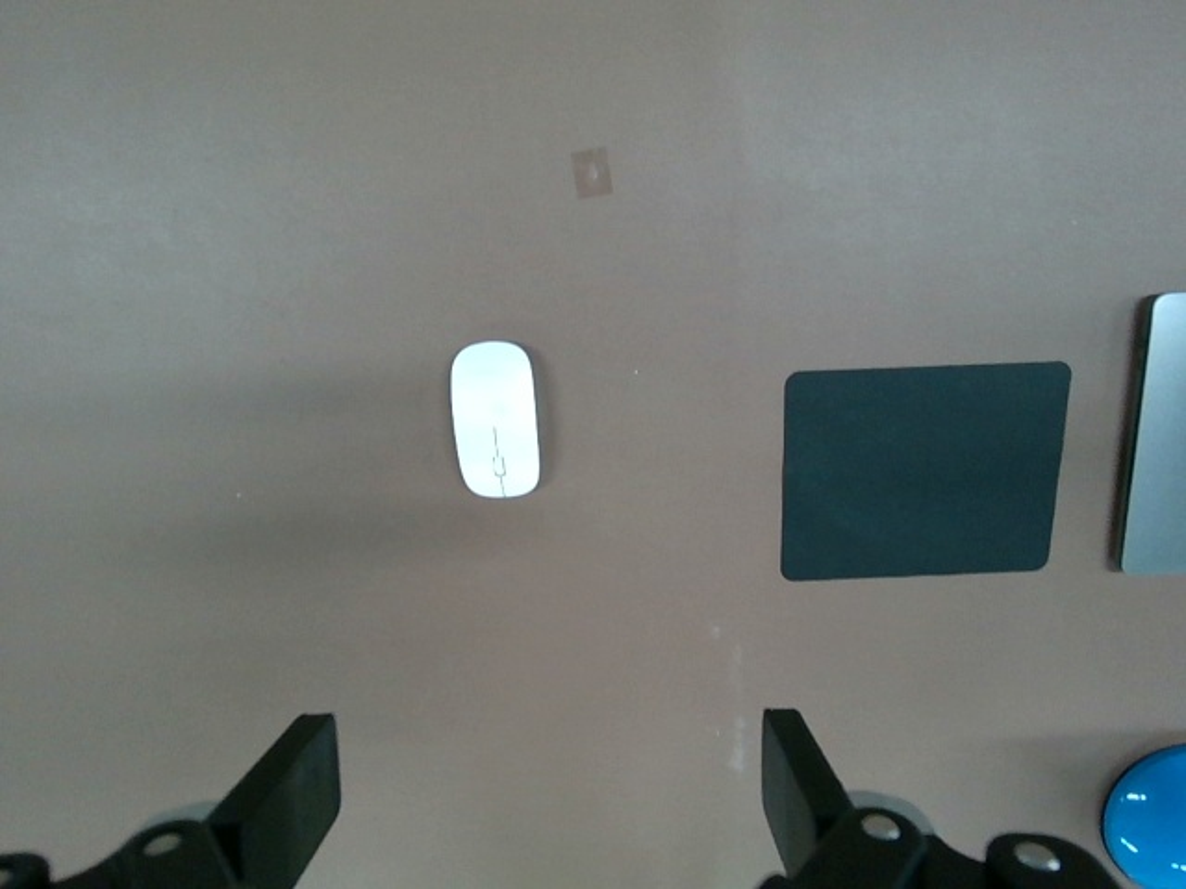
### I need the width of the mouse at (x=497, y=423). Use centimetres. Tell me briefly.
The mouse at (x=497, y=423) is roughly 6.0 centimetres across.

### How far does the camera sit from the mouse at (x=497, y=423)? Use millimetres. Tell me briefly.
The camera sees the mouse at (x=497, y=423) at a depth of 513 millimetres.

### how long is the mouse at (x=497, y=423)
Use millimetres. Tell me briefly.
The actual length of the mouse at (x=497, y=423) is close to 113 millimetres.

